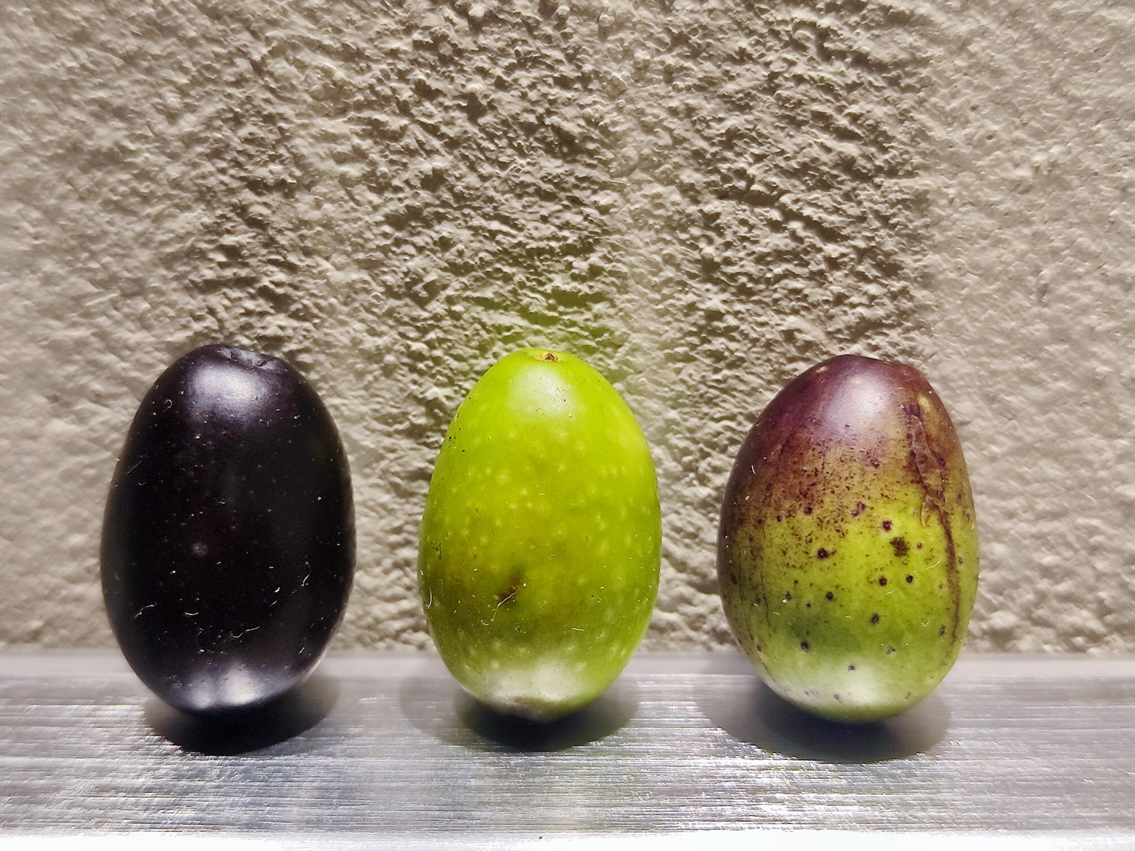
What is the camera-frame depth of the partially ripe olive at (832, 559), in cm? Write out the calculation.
Edges: (846, 354), (846, 721)
True size across the view ≈ 2.4 cm
Apparent size = 721 - 354 = 367 px
Focal length ≈ 750 px
Distance from the camera = focal length * true size / apparent size = 750 * 2.4 / 367 = 4.9 cm
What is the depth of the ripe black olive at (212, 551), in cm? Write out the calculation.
Edges: (222, 344), (222, 712)
True size across the view ≈ 2.4 cm
Apparent size = 712 - 344 = 368 px
Distance from the camera = focal length * true size / apparent size = 750 * 2.4 / 368 = 4.9 cm
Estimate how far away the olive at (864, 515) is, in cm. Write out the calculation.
Edges: (847, 356), (847, 721)
True size across the view ≈ 2.4 cm
Apparent size = 721 - 356 = 365 px
Distance from the camera = focal length * true size / apparent size = 750 * 2.4 / 365 = 4.9 cm
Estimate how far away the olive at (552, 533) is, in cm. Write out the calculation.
Edges: (559, 352), (523, 716)
True size across the view ≈ 2.4 cm
Apparent size = sqrt((559 - 523)^2 + (716 - 352)^2) = 366 px
Distance from the camera = focal length * true size / apparent size = 750 * 2.4 / 366 = 4.9 cm
